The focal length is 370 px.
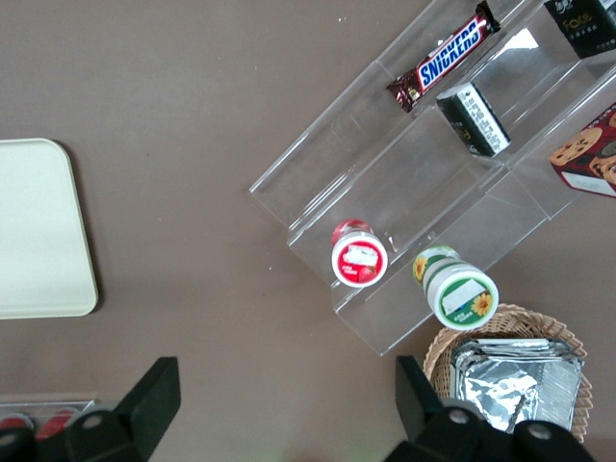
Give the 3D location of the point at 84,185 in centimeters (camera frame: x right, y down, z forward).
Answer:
(-32.7, -6.7, 52.7)

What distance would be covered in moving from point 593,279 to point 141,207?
67.2 cm

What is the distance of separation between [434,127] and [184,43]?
0.335 meters

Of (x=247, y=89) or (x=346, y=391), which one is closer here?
(x=247, y=89)

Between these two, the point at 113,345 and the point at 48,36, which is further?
the point at 113,345

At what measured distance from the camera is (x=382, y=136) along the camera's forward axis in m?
0.502

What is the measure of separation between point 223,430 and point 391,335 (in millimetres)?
392

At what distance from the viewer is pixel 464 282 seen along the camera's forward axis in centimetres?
30.4

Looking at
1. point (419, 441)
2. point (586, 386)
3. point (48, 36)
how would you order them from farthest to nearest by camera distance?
1. point (586, 386)
2. point (48, 36)
3. point (419, 441)

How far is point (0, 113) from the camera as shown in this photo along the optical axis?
505 mm

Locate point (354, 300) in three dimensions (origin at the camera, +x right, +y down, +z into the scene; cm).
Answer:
(4.5, 7.4, 39.9)

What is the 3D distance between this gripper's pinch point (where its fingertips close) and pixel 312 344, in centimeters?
44.5

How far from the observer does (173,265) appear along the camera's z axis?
1.819ft

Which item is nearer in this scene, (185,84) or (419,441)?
(419,441)

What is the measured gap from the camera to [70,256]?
55.3cm

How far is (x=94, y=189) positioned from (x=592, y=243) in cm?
72.2

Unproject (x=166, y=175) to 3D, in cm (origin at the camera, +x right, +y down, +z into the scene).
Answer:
(-20.5, -7.9, 52.2)

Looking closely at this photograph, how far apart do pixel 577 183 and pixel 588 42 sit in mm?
149

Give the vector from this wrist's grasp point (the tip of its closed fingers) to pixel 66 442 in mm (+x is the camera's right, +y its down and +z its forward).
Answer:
(-50, -2, -65)

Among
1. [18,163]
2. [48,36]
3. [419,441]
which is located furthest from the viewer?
[18,163]

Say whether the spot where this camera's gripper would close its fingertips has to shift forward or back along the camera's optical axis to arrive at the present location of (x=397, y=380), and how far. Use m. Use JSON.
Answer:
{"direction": "back", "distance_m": 0.025}

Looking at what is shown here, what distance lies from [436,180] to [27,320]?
649 mm

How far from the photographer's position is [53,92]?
497 mm

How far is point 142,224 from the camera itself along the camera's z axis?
54.0 centimetres

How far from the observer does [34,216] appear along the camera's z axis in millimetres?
539

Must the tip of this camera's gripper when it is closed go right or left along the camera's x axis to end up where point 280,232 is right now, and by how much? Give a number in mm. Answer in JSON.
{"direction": "left", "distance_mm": 37}

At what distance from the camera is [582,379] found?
556mm
